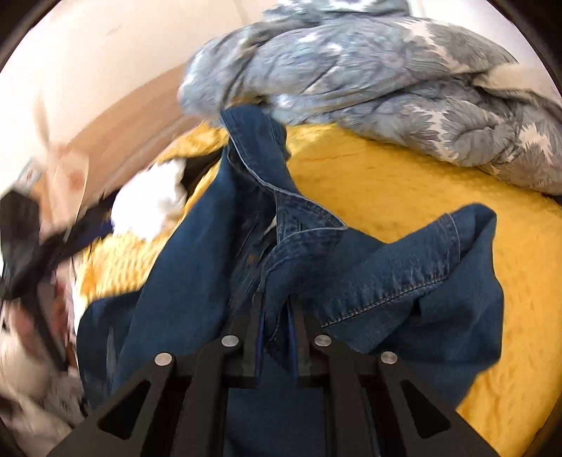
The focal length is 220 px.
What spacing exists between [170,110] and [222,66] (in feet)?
2.766

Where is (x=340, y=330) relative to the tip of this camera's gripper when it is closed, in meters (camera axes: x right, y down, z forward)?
(0.042, 0.020, -0.002)

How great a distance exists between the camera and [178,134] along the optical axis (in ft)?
3.312

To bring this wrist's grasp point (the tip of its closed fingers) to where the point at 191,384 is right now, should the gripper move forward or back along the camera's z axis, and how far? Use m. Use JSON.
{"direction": "back", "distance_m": 0.075}

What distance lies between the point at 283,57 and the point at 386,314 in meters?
0.395

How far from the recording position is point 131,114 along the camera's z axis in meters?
0.758

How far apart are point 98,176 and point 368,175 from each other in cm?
111.4

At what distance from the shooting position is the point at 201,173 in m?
0.420

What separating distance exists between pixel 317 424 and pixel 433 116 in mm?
366

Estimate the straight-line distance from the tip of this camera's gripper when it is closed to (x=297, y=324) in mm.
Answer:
40

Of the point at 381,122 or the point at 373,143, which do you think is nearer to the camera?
the point at 381,122

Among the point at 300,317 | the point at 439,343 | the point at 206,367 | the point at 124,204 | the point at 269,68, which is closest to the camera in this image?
the point at 206,367

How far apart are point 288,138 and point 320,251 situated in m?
0.400

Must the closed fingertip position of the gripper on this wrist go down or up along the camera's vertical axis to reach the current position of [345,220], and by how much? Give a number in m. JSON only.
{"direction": "up", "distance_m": 0.064}

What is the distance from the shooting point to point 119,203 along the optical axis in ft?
1.512

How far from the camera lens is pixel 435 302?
0.389 ft

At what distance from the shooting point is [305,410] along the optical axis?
10.8 cm

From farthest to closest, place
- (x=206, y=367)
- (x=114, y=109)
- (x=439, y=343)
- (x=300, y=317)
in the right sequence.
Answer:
(x=114, y=109)
(x=439, y=343)
(x=300, y=317)
(x=206, y=367)

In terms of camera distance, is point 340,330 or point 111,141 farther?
point 111,141

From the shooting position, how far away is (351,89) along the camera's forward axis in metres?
0.275

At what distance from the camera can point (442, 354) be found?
4.34 inches

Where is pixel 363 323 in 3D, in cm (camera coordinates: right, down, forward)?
(5.8, 5.3, 12.7)

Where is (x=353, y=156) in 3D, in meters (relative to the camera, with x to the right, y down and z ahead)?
(0.134, -0.146, 0.329)

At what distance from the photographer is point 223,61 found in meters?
0.308

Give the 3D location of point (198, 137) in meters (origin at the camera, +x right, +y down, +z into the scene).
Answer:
(-0.274, -0.380, 0.681)

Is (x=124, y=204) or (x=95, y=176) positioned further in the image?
(x=95, y=176)

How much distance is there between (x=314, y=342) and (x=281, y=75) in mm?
405
